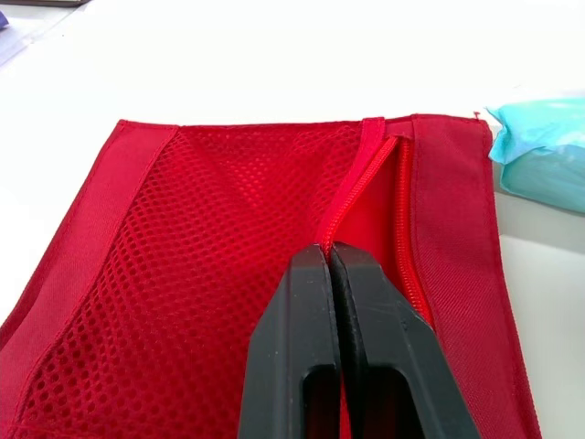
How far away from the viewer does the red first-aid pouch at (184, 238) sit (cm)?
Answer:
12.9 centimetres.
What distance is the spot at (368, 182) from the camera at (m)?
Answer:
0.120 metres.
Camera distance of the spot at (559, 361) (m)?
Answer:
0.104 metres.
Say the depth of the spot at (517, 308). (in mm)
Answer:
114 millimetres.
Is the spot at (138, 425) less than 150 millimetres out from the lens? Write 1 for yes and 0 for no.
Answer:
1
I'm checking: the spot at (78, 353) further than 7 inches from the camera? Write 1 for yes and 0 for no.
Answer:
0
